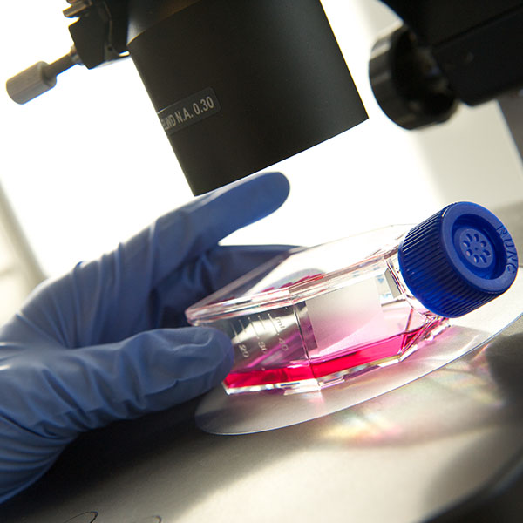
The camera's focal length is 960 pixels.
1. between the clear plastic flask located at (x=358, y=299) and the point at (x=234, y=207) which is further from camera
the point at (x=234, y=207)
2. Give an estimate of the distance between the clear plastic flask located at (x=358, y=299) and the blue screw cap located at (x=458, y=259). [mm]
approx. 39 millimeters
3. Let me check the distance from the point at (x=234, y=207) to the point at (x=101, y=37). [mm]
approx. 113 millimeters
